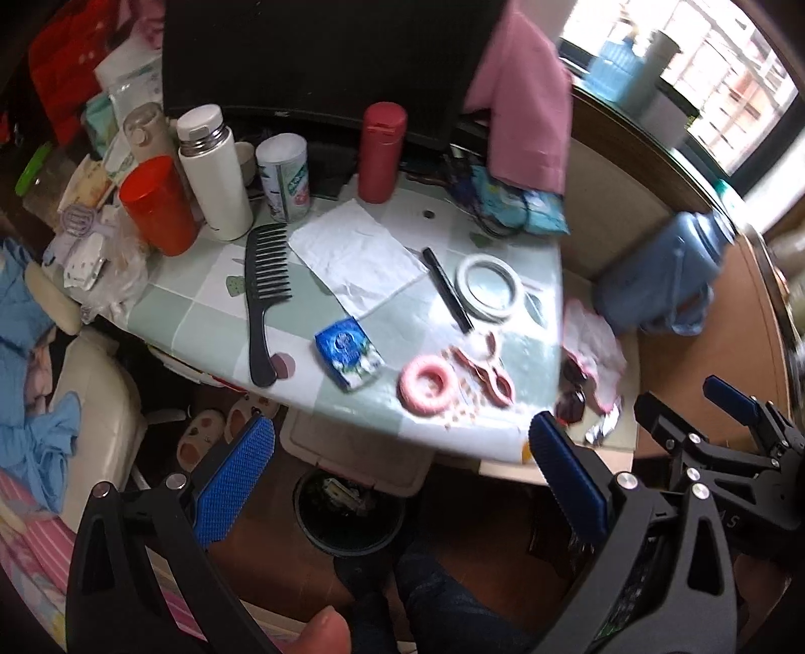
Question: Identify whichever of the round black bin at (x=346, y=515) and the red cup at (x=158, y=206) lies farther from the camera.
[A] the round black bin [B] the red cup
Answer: A

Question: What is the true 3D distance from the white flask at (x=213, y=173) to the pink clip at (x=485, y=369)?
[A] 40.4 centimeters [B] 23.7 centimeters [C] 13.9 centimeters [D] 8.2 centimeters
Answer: A

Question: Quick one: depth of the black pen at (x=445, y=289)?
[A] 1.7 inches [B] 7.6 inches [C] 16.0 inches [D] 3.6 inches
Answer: C

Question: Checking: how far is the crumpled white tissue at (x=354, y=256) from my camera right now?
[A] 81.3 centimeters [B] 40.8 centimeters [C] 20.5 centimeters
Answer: B

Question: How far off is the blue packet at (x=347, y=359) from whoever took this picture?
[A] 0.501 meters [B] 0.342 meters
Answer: B

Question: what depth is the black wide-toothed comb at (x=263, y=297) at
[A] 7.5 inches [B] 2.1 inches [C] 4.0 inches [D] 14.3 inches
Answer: D

